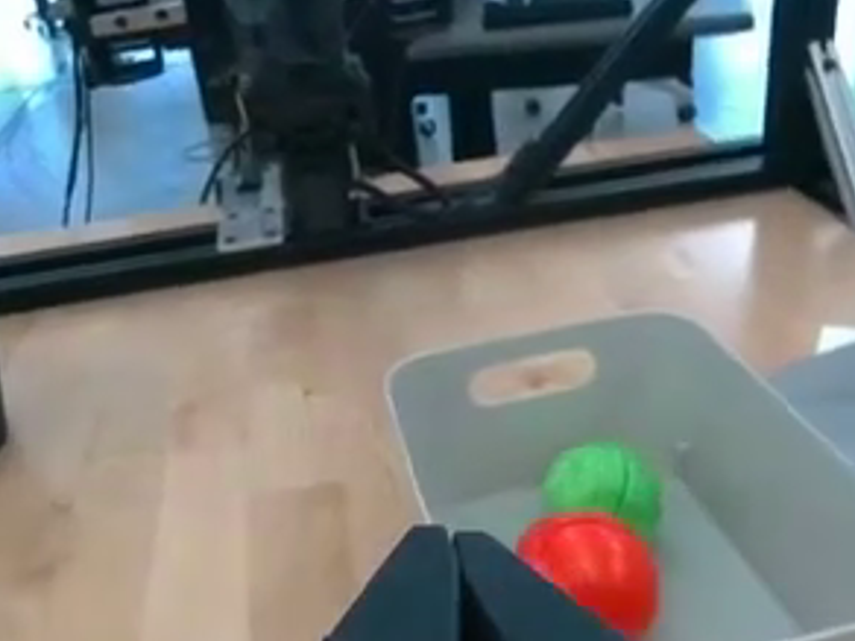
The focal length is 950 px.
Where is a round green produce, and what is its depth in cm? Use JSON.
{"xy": [604, 481], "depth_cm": 37.9}
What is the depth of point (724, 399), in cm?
38.6
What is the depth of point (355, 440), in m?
0.509
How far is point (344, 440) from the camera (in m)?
0.510
